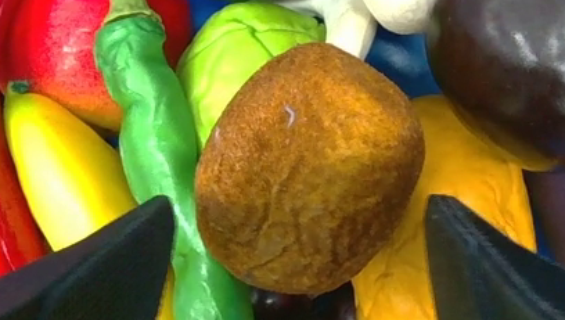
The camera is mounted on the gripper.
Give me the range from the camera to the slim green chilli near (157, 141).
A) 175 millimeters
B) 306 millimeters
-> A
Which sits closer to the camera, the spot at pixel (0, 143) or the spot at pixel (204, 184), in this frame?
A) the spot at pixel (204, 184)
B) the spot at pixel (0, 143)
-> A
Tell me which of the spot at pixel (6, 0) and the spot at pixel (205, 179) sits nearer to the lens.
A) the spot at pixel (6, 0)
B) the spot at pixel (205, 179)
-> B
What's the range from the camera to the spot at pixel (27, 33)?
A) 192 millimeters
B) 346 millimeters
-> A
